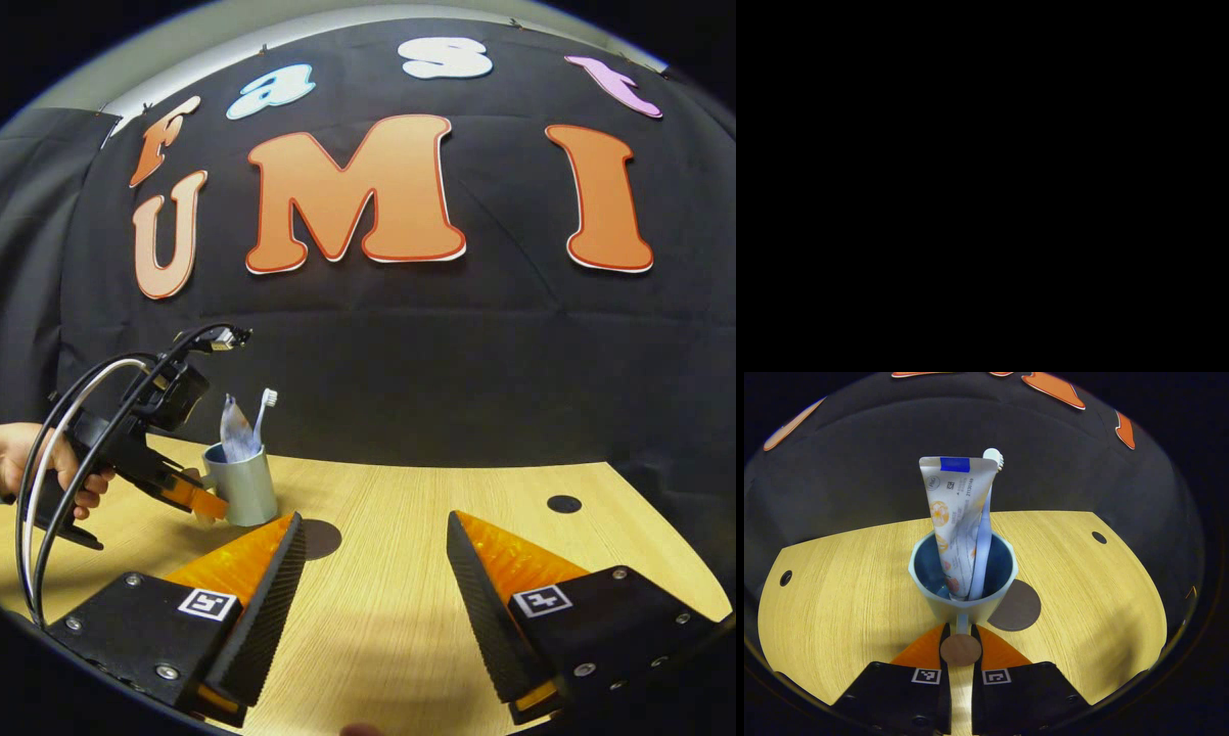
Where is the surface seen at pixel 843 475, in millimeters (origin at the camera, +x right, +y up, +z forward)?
(-234, 160, 161)

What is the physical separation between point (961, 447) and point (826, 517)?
0.32 metres

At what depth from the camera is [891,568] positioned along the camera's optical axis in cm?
21.9

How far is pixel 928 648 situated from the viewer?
82 mm

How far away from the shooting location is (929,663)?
0.211 ft

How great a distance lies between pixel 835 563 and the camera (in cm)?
20.0

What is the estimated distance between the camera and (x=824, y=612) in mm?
133

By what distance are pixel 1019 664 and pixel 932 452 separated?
1.008 ft

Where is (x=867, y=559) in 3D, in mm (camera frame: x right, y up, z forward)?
(-203, -10, 222)

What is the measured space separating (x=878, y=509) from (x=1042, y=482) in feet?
1.20

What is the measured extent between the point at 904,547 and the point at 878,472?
0.16 meters

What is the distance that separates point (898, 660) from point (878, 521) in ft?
1.05

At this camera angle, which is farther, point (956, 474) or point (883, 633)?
point (883, 633)

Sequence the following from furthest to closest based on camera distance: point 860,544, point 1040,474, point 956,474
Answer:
point 1040,474, point 860,544, point 956,474

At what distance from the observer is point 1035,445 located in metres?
0.23

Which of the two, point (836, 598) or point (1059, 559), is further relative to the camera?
point (1059, 559)

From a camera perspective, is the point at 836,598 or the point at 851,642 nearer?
the point at 851,642

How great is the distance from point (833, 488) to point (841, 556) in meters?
0.15

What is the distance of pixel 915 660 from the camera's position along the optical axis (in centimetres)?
6.4

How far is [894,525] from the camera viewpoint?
0.29 m

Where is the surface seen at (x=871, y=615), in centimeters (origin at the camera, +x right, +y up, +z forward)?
(-14.9, -9.4, 15.9)

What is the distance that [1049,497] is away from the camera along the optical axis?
15.01 inches

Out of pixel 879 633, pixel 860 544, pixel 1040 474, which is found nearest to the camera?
pixel 879 633
